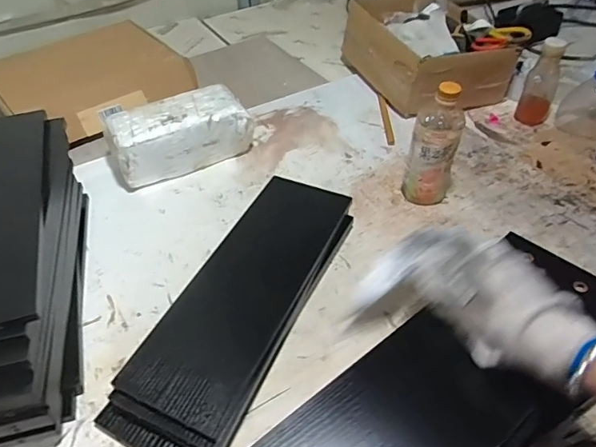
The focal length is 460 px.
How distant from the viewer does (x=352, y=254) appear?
0.706 m

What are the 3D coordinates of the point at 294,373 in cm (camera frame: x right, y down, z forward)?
(-0.5, 18.5, 57.1)

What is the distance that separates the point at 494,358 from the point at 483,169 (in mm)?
487

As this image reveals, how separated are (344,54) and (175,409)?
952 mm

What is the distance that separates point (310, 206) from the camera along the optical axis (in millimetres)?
728

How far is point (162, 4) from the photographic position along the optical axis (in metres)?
1.688

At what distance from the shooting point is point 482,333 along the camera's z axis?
0.457 m

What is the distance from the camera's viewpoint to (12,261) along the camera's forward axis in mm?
507

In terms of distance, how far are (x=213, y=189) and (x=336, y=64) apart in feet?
1.897

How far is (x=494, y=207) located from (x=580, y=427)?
34.9cm

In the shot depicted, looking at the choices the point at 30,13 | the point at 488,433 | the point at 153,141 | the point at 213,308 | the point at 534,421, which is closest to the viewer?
the point at 534,421

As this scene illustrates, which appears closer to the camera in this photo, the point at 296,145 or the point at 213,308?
the point at 213,308

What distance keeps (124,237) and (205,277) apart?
0.204 meters

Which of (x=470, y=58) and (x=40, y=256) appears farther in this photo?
(x=470, y=58)

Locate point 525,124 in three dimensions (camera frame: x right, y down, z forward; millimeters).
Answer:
(467, -204, 974)

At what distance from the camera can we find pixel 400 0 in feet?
3.685

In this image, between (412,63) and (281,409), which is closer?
(281,409)

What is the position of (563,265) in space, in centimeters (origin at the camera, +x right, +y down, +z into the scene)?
(32.5, 5.1, 58.0)

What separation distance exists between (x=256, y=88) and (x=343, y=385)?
0.796 meters

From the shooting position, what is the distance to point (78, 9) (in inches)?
48.05

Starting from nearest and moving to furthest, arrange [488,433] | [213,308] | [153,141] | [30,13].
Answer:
[488,433] → [213,308] → [153,141] → [30,13]

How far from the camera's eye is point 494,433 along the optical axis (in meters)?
0.503

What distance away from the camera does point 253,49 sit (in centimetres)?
116.7
